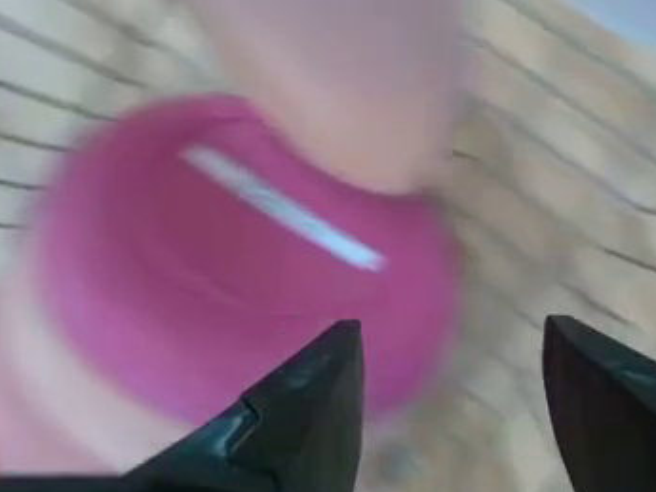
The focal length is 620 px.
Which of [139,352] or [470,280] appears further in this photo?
[470,280]

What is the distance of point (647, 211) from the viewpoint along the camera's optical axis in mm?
328

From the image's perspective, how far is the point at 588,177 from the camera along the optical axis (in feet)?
1.103

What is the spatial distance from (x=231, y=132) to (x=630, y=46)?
0.222 m

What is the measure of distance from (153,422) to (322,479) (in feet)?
0.621

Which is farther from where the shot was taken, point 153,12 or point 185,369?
point 153,12

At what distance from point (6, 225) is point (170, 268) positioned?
22.7cm

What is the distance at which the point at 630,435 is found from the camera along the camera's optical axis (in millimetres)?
72

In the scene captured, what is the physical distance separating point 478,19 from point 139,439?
27.9 centimetres

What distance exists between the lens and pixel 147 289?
258mm

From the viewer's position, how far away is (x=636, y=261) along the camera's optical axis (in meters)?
0.331

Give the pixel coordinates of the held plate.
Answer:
(326,23)

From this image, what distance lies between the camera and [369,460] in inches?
14.71

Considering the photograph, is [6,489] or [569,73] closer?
[6,489]

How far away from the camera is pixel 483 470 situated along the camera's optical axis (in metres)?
0.356

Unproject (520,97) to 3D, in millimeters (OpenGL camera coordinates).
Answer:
(110, 85, -344)

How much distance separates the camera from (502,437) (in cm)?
35.3

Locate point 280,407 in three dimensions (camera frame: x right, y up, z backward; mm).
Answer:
(-5, -19, -72)
